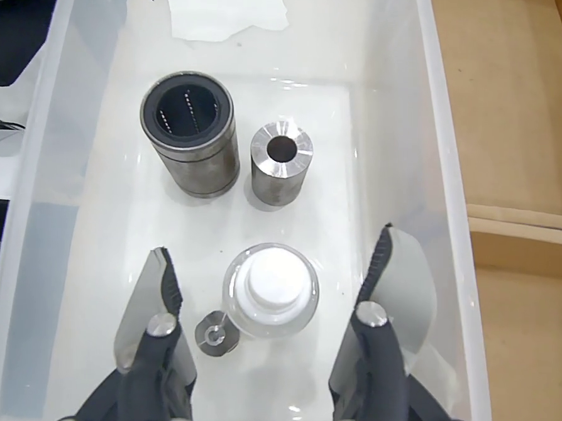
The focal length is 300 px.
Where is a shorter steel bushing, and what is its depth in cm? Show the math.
Position in the image: (281, 172)
Edges: (251, 163), (311, 162)
Size in the image = √((311 - 251)² + (163 - 162)²) = 60 px
Actual size ≈ 3.6 cm
Depth = focal length · actual size / size in the image = 300 · 3.6 / 60 = 18.0 cm
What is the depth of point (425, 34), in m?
0.152
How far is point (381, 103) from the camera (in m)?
0.207
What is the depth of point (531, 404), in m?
0.208
